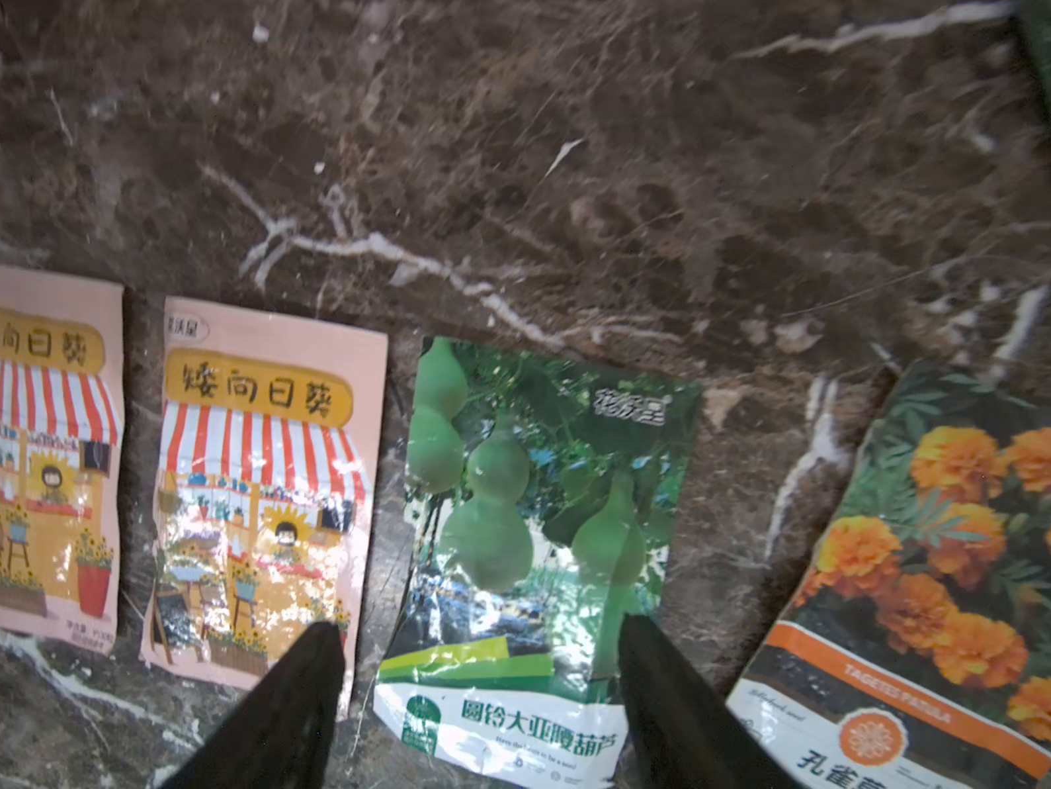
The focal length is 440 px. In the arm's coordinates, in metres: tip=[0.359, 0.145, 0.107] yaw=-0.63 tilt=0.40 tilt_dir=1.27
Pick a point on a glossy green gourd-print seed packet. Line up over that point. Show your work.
Glossy green gourd-print seed packet: pixel (549, 445)
Going straight down, the gripper lands at: (511, 500)
Error right in the picture ≈ 0.016 m
Error up in the picture ≈ 0.023 m
Picture right, in the arm's axes = (cos(yaw), sin(yaw)) = (cos(-0.63), sin(-0.63)) = (0.808, -0.589)
Picture up, in the arm's axes = (-sin(yaw), cos(yaw)) = (0.589, 0.808)
Move = error right × picture right + error up × picture up = 0.016 × (0.808, -0.589) + 0.023 × (0.589, 0.808) = (0.026, 0.009) m
New position = tip + move = (0.359, 0.145) + (0.026, 0.009) = (0.385, 0.154) m
Distance to move = √(0.026² + 0.009²) = 0.028 m
Lined up to begin with (within 0.02 m)? 0.028 ≥ 0.02, so no
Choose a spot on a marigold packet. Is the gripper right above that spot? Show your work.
Marigold packet: pixel (928, 671)
Going straight down, the gripper lands at: (511, 500)
Error right in the picture ≈ 0.162 m
Error up in the picture ≈ -0.055 m
Picture right, in the arm's axes = (cos(yaw), sin(yaw)) = (cos(-0.63), sin(-0.63)) = (0.808, -0.589)
Picture up, in the arm's axes = (-sin(yaw), cos(yaw)) = (0.589, 0.808)
Move = error right × picture right + error up × picture up = 0.162 × (0.808, -0.589) + (-0.055) × (0.589, 0.808) = (0.099, -0.140) m
New position = tip + move = (0.359, 0.145) + (0.099, -0.140) = (0.458, 0.005) m
Distance to move = √(0.099² + (-0.140)²) = 0.171 m
Lined up (within 0.02 m)? 0.171 ≥ 0.02, so no
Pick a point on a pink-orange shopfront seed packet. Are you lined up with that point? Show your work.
Pink-orange shopfront seed packet: pixel (24, 533)
Going straight down, the gripper lands at: (511, 500)
Error right in the picture ≈ -0.244 m
Error up in the picture ≈ -0.029 m
Picture right, in the arm's axes = (cos(yaw), sin(yaw)) = (cos(-0.63), sin(-0.63)) = (0.808, -0.589)
Picture up, in the arm's axes = (-sin(yaw), cos(yaw)) = (0.589, 0.808)
Move = error right × picture right + error up × picture up = -0.244 × (0.808, -0.589) + (-0.029) × (0.589, 0.808) = (-0.214, 0.120) m
New position = tip + move = (0.359, 0.145) + (-0.214, 0.120) = (0.145, 0.265) m
Distance to move = √((-0.214)² + 0.120²) = 0.245 m
Lined up (within 0.02 m)? 0.245 ≥ 0.02, so no
